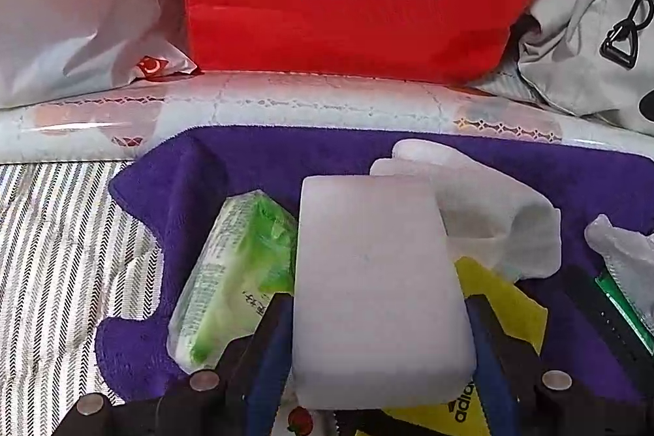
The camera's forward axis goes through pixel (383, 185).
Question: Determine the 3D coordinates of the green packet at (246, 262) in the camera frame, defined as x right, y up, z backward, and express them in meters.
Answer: (-0.048, -0.022, -0.138)

